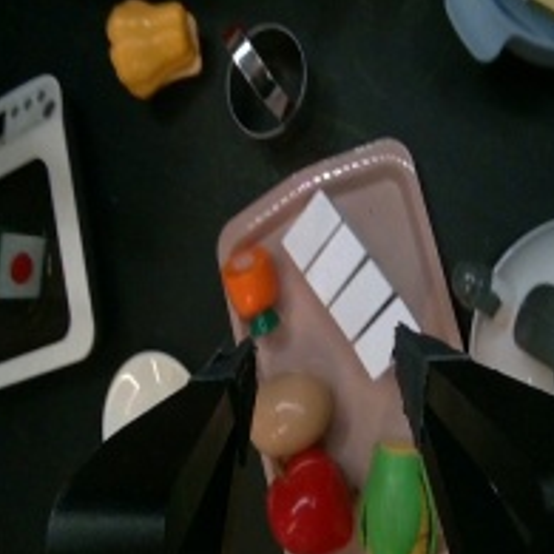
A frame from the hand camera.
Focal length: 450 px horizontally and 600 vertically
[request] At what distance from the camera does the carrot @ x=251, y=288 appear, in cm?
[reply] 32.4
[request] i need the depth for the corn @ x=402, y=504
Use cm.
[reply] 26.5
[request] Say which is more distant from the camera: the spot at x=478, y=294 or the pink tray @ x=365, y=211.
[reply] pink tray @ x=365, y=211
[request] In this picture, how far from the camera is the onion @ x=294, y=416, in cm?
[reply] 29.5
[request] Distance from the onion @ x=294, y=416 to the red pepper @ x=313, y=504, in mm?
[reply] 45
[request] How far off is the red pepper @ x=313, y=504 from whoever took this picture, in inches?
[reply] 11.3
